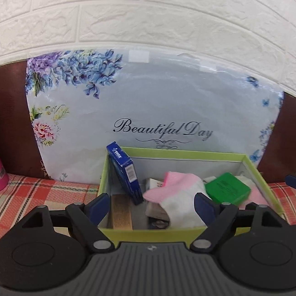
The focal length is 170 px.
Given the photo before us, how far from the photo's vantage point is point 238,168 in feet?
1.083

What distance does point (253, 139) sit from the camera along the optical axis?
0.306 meters

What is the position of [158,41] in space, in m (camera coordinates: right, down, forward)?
(0.016, -0.169, 0.229)

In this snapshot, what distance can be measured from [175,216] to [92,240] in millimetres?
136

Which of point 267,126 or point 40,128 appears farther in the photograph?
point 267,126

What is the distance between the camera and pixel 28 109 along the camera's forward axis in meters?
0.243

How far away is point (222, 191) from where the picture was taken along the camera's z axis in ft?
0.792

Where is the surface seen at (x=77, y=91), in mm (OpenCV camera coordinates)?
(-109, -89, 238)

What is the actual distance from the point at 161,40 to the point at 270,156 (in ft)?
1.162

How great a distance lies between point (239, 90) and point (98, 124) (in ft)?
0.816

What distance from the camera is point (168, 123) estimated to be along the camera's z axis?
27.8cm

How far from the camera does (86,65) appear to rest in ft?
0.723

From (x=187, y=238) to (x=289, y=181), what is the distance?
17.4cm

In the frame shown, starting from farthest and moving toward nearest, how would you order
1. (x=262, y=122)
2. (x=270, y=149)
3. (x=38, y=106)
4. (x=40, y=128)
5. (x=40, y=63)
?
1. (x=270, y=149)
2. (x=262, y=122)
3. (x=40, y=128)
4. (x=38, y=106)
5. (x=40, y=63)

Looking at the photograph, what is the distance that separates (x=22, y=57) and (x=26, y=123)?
0.415 ft

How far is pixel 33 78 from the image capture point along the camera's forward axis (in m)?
0.216

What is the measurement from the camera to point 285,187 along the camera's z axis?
358 mm

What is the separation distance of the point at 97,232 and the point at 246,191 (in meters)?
0.244

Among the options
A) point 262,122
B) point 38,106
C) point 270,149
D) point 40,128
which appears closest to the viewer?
point 38,106

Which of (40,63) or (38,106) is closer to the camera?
(40,63)

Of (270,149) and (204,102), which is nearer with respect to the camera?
(204,102)

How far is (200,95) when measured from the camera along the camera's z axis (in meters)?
0.256

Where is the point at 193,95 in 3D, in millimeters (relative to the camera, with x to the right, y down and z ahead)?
(72, -85, 256)
